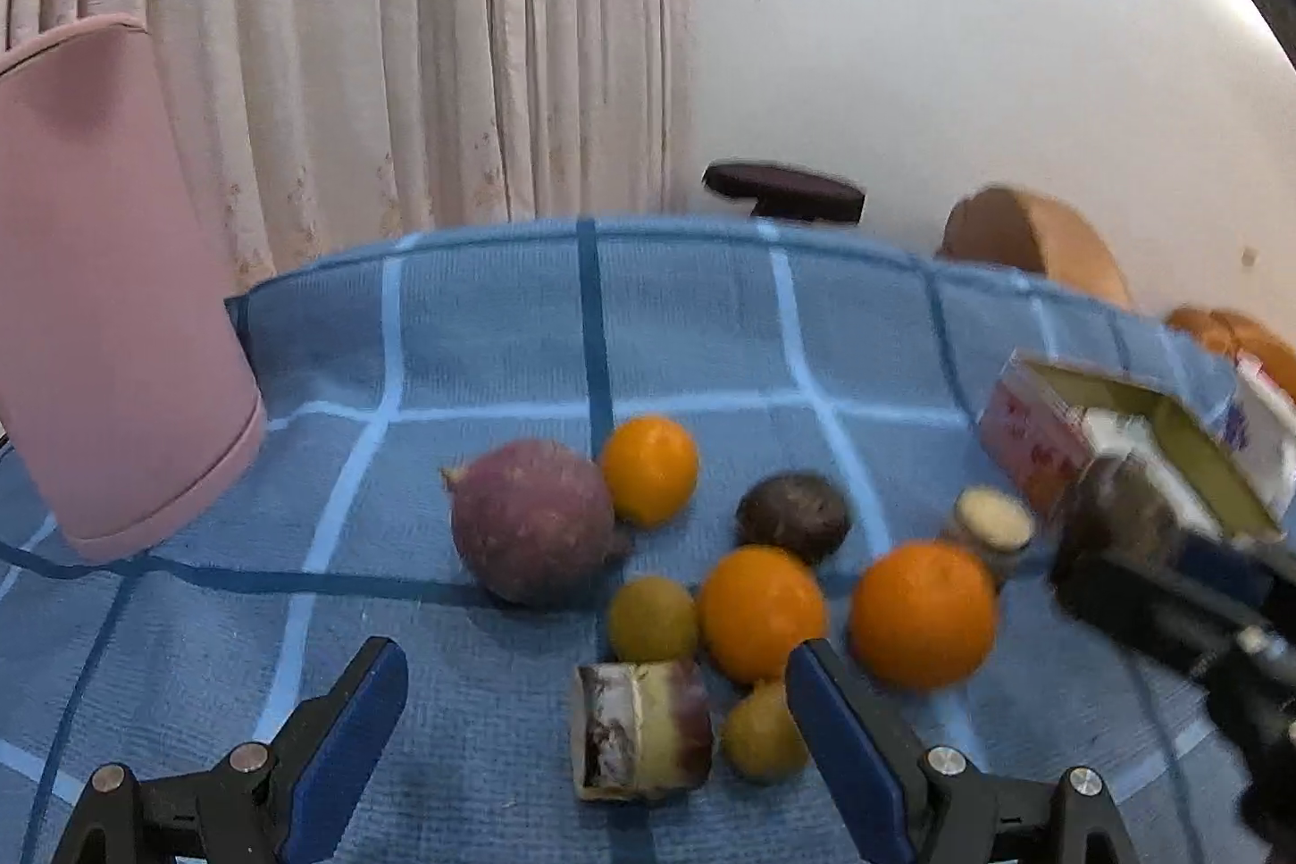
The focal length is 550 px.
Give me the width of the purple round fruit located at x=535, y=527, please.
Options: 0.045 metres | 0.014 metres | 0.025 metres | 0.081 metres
0.045 metres
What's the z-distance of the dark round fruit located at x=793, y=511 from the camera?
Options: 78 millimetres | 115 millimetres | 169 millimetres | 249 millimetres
169 millimetres
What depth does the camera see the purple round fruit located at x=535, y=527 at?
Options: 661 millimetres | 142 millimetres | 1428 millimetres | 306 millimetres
142 millimetres
